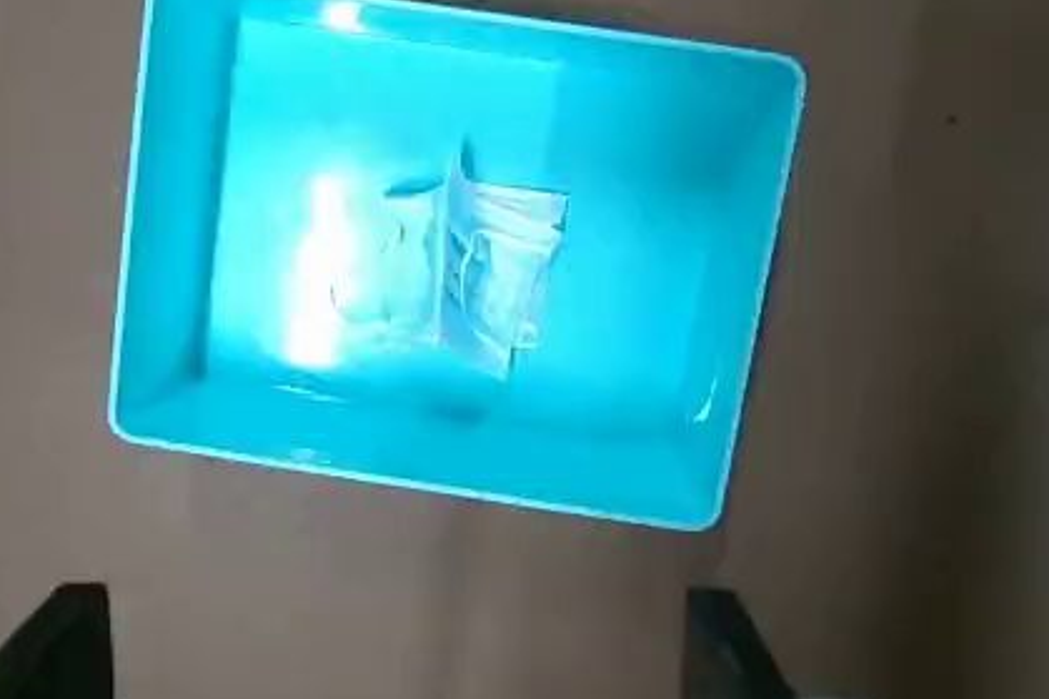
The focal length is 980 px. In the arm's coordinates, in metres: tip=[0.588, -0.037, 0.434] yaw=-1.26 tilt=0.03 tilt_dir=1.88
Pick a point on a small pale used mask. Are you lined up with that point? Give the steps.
Small pale used mask: pixel (461, 261)
Going straight down, the gripper lands at: (478, 281)
Error right in the image ≈ -0.010 m
Error up in the image ≈ 0.012 m
Image right, in the arm's axes = (cos(yaw), sin(yaw)) = (cos(-1.26), sin(-1.26)) = (0.306, -0.952)
Image up, in the arm's axes = (-sin(yaw), cos(yaw)) = (0.952, 0.306)
Move = error right × image right + error up × image up = -0.010 × (0.306, -0.952) + 0.012 × (0.952, 0.306) = (0.008, 0.013) m
Goal = tip + move = (0.588, -0.037) + (0.008, 0.013) = (0.596, -0.024) m
Distance to move = √(0.008² + 0.013²) = 0.015 m
Lined up (within 0.02 m)? 0.015 < 0.02, so yes
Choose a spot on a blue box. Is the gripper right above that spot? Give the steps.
Blue box: pixel (429, 462)
Going straight down, the gripper lands at: (478, 281)
Error right in the image ≈ -0.025 m
Error up in the image ≈ -0.091 m
Image right, in the arm's axes = (cos(yaw), sin(yaw)) = (cos(-1.26), sin(-1.26)) = (0.306, -0.952)
Image up, in the arm's axes = (-sin(yaw), cos(yaw)) = (0.952, 0.306)
Move = error right × image right + error up × image up = -0.025 × (0.306, -0.952) + (-0.091) × (0.952, 0.306) = (-0.094, -0.004) m
Goal = tip + move = (0.588, -0.037) + (-0.094, -0.004) = (0.494, -0.041) m
Distance to move = √((-0.094)² + (-0.004)²) = 0.094 m
Lined up (within 0.02 m)? 0.094 ≥ 0.02, so no
